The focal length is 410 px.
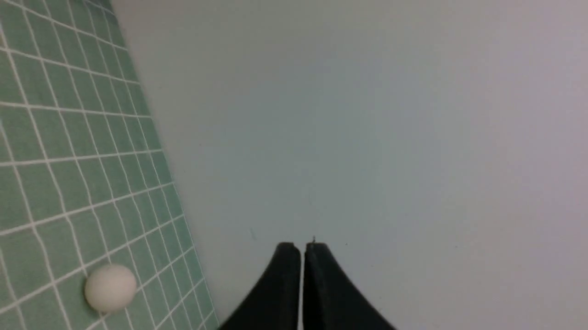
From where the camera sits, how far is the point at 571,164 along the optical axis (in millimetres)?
481

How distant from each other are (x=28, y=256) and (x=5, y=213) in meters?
0.033

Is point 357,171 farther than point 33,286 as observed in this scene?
Yes

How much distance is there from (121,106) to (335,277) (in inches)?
17.47

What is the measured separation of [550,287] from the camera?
0.510 metres

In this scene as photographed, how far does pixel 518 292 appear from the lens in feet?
1.694

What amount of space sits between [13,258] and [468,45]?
475 millimetres

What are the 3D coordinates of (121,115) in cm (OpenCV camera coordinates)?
(-19.6, -6.1, 46.9)

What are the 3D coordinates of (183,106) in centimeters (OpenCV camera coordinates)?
(-14.6, -8.3, 53.9)

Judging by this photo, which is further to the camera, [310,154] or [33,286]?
[310,154]

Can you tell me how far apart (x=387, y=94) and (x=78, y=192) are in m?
0.350

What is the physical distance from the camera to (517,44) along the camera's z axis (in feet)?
1.535

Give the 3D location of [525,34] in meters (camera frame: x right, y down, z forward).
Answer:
(0.256, -0.152, 0.465)

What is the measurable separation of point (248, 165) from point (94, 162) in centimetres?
19.9

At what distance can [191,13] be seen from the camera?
520 millimetres

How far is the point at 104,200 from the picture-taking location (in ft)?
1.263

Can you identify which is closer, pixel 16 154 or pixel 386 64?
pixel 16 154

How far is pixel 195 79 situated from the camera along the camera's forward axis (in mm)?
533

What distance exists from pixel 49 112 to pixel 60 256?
12.3cm

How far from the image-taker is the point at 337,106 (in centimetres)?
51.8

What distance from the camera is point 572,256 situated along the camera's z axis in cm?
50.0
